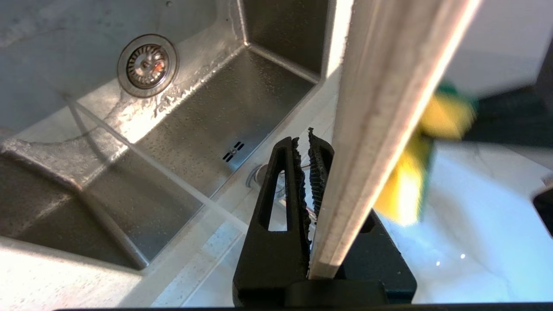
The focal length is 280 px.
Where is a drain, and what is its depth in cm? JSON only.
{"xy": [147, 65], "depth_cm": 49.5}
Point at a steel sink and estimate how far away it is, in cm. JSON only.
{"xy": [216, 99], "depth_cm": 60.1}
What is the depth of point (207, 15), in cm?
53.5
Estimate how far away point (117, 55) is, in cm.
44.1
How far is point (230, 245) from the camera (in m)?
0.555
